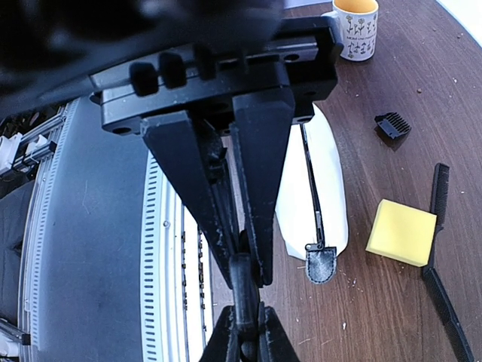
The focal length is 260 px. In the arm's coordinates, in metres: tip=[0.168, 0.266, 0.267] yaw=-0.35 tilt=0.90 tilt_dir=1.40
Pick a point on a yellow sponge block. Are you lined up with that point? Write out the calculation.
Yellow sponge block: at (402, 231)
Where the gripper would land, going straight down: (248, 316)
Error right in the image ≈ 0.155 m
Error up in the image ≈ 0.071 m
Image right, in the arm's axes = (cos(yaw), sin(yaw)) = (cos(-0.35), sin(-0.35)) = (0.939, -0.343)
Image up, in the arm's axes = (-sin(yaw), cos(yaw)) = (0.343, 0.939)
Move = error right × image right + error up × image up = 0.155 × (0.939, -0.343) + 0.071 × (0.343, 0.939) = (0.170, 0.014) m
Target = tip + move = (0.168, 0.266) + (0.170, 0.014) = (0.338, 0.280) m
Distance to move = √(0.170² + 0.014²) = 0.171 m
Lined up (within 0.02 m)? 0.171 ≥ 0.02, so no
